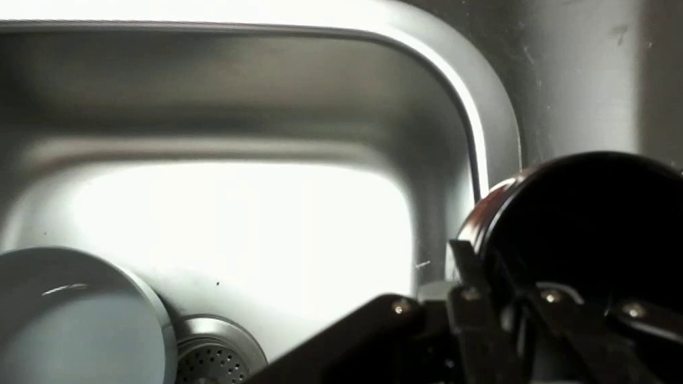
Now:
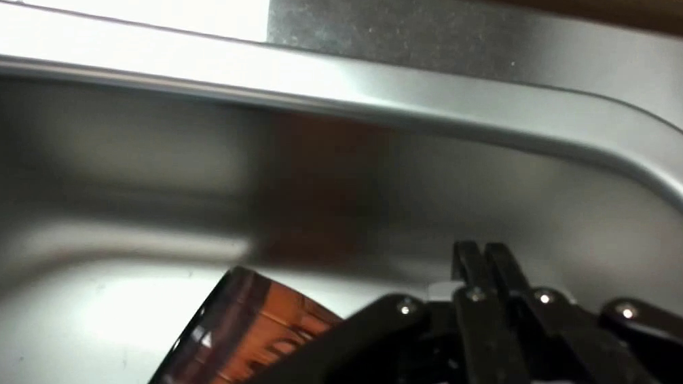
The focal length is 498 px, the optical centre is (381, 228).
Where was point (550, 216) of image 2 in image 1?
[373, 88]
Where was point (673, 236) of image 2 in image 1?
[427, 85]
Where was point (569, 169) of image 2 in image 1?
[352, 47]
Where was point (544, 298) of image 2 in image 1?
on the gripper
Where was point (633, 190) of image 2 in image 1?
[396, 56]
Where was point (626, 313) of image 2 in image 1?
on the gripper
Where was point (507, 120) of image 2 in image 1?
[296, 17]
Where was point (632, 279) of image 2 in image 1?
[428, 126]
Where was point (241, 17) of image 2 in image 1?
out of view
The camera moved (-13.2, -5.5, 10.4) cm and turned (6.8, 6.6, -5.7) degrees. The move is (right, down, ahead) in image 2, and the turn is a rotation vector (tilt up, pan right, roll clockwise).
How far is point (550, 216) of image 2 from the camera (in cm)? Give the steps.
In image 1: (373, 88)
Lens distortion: small
Corrected for the turn = (373, 88) rotated by (-6.8, -6.6, 5.7) degrees = (327, 146)
Shift in x = 327 - 550 = -223 px
Pixels from centre = 327 - 381 = -54 px
Depth = (focal length * move right - pixels from centre * move ahead) / shift = (498 * (-13.2) - (-54) * 10.4) / (-223) = (-6573.6 - (-561.6)) / (-223) = -6012 / (-223) = 27.0 cm
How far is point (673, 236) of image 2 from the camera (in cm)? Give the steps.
In image 1: (427, 85)
Lens distortion: small
Corrected for the turn = (427, 85) rotated by (-6.8, -6.6, 5.7) degrees = (380, 150)
Shift in x = 380 - 673 = -293 px
Pixels from centre = 380 - 381 = -1 px
Depth = (focal length * move right - pixels from centre * move ahead) / shift = (498 * (-13.2) - (-1) * 10.4) / (-293) = (-6573.6 - (-10.4)) / (-293) = -6563.2 / (-293) = 22.4 cm
